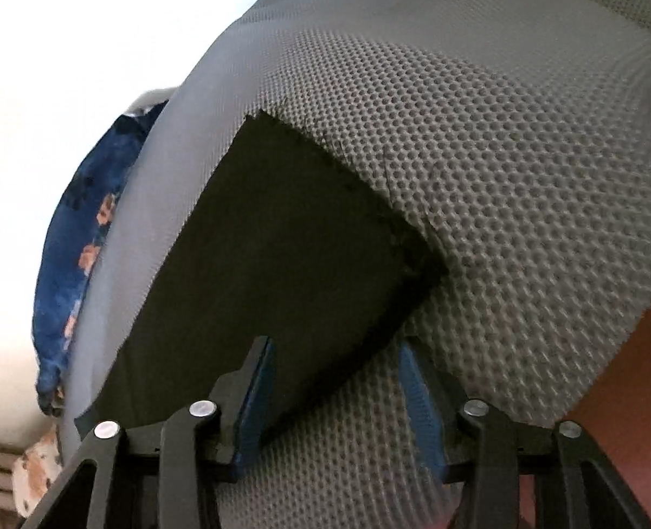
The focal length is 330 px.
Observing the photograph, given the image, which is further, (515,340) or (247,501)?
(247,501)

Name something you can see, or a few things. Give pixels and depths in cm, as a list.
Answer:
- pants [294,237]: 17.0 cm
- mattress [526,193]: 11.0 cm

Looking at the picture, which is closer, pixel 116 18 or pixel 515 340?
pixel 515 340

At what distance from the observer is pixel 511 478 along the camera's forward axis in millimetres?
51

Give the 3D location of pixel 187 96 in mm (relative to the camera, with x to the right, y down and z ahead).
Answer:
(-196, -235, 399)

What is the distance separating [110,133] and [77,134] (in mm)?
94

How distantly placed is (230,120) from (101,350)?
1.210 ft

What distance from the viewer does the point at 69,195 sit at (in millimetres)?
445

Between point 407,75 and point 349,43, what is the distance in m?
0.07

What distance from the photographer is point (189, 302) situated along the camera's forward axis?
22.3 cm

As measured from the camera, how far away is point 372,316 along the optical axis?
13.2cm

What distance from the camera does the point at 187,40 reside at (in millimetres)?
444

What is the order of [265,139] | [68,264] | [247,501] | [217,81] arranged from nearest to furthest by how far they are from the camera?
[247,501], [265,139], [217,81], [68,264]

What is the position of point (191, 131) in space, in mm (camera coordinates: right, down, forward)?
(-154, -151, 338)

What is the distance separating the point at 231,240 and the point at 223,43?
368 millimetres

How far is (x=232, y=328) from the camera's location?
0.19m

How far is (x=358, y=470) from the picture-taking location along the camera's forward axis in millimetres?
124

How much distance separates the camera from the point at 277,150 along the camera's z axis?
0.20 metres
